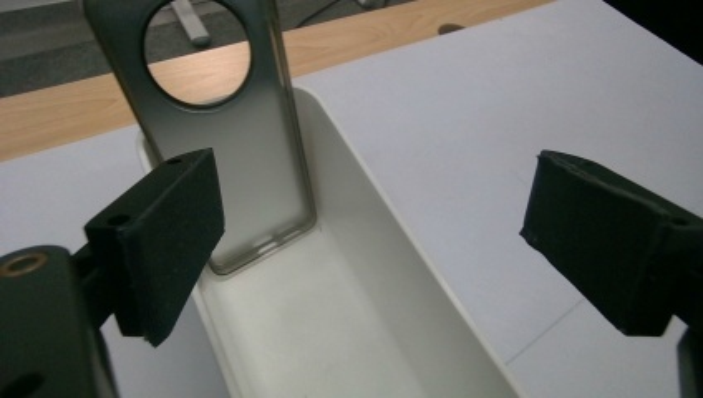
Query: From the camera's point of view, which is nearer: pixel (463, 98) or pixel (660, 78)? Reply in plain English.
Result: Pixel (463, 98) sits closer.
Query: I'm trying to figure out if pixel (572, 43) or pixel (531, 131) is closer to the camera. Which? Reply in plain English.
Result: Looks like pixel (531, 131).
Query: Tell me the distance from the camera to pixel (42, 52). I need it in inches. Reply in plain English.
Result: I'd say 46.8 inches.
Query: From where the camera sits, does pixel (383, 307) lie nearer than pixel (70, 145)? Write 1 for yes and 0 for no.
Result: 1
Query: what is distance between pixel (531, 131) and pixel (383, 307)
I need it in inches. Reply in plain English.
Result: I get 9.7 inches.
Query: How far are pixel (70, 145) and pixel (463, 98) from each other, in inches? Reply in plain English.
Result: Somewhere around 13.8 inches.
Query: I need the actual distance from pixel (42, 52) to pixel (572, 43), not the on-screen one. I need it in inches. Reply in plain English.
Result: About 60.3 inches, straight-line.
